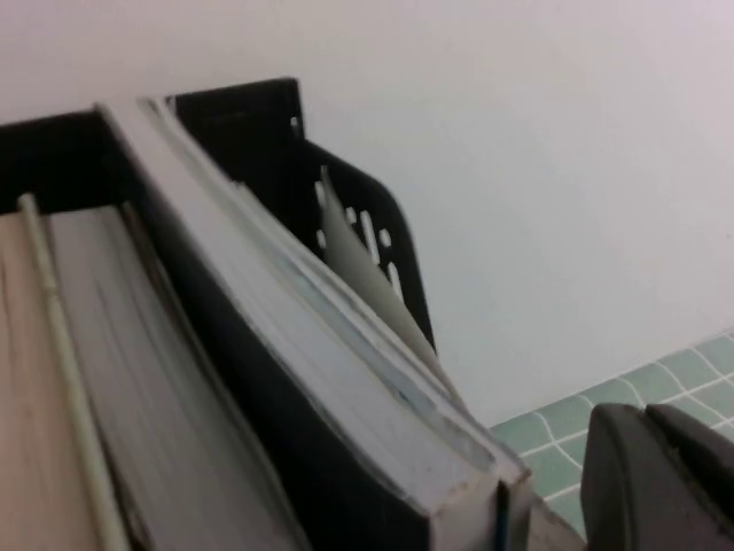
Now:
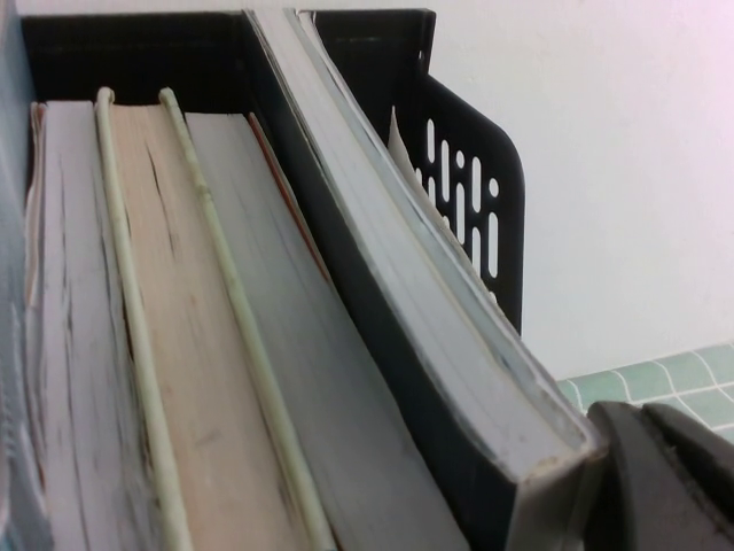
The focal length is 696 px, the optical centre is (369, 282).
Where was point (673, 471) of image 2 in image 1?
on the gripper
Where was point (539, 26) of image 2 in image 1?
[419, 71]
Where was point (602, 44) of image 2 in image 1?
[486, 77]
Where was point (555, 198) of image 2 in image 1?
[475, 232]
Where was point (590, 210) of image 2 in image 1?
[512, 238]
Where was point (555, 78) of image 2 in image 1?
[447, 117]
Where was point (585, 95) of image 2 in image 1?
[481, 129]
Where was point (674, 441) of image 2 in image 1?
on the gripper
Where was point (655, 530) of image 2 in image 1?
on the gripper
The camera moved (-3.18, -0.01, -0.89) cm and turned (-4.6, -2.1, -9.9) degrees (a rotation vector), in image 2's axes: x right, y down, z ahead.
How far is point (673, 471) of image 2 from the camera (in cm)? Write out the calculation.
In image 1: it moves with the camera, so can't triangulate
Depth by eye: about 9.1 cm
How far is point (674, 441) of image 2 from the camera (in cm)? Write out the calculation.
In image 1: it moves with the camera, so can't triangulate
Depth by eye: about 9.9 cm
